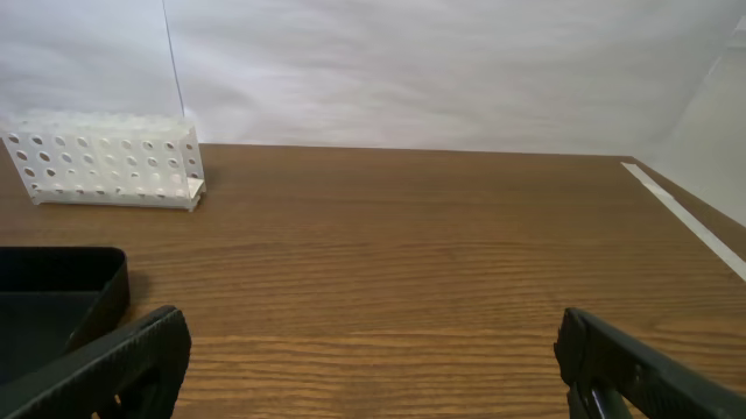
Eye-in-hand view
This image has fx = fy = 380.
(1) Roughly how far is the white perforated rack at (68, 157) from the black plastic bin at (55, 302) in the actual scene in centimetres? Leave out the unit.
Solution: 18.0
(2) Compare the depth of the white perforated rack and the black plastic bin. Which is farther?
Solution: white perforated rack
